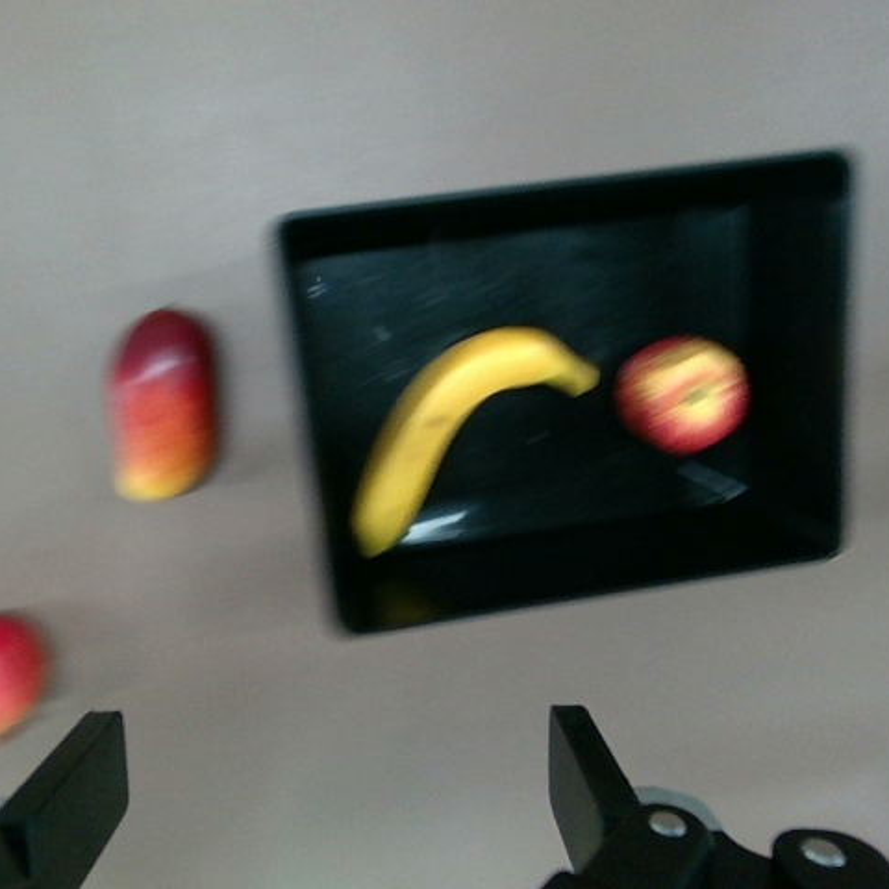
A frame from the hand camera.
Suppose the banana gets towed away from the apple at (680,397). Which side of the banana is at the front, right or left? Left.
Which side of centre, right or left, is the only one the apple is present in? Right.
